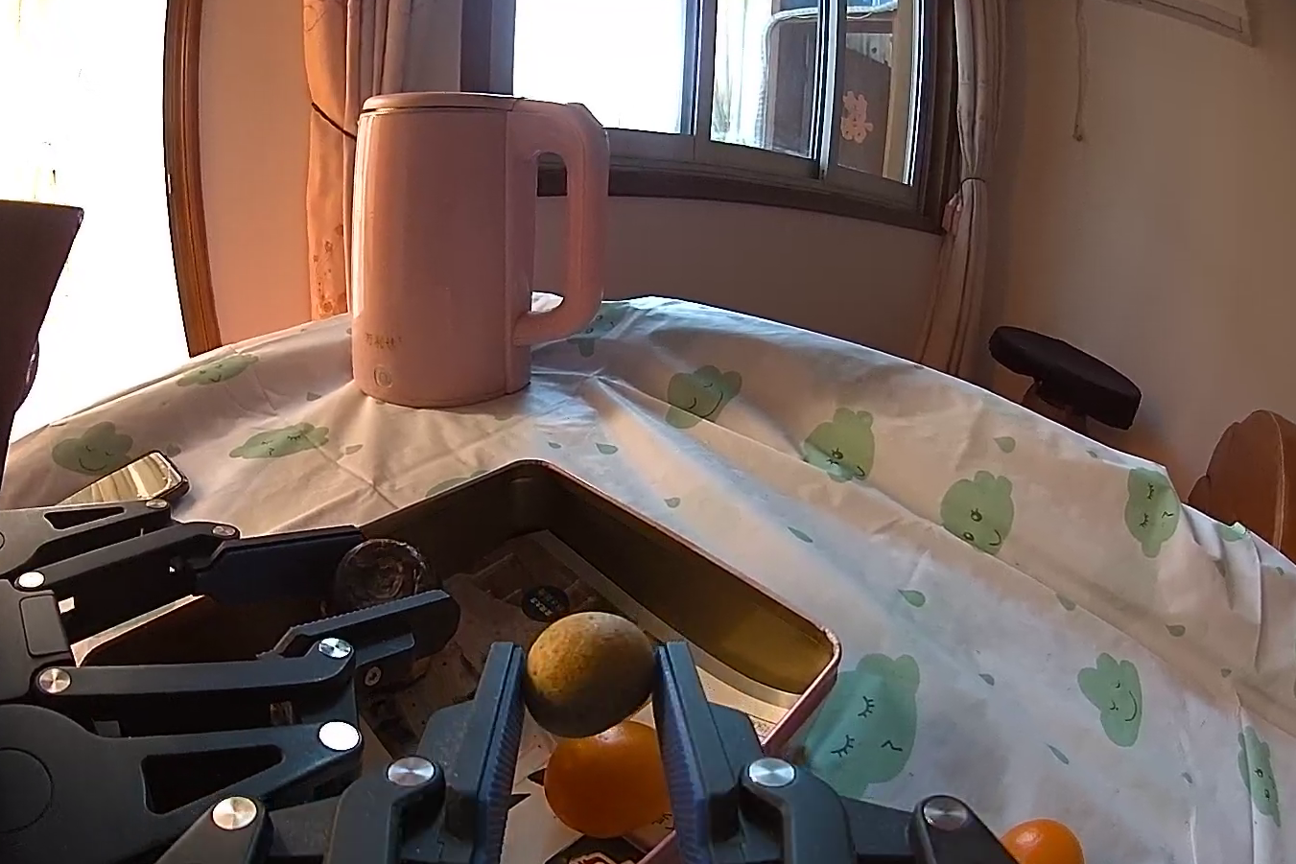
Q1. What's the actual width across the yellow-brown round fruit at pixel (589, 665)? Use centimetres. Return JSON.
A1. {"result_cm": 2.4}

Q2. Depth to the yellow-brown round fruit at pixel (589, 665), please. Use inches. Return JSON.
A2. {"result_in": 4.2}

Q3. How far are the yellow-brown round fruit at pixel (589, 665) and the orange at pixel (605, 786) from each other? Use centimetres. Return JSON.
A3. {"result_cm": 5.6}

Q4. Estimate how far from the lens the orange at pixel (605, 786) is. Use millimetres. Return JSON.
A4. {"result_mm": 140}

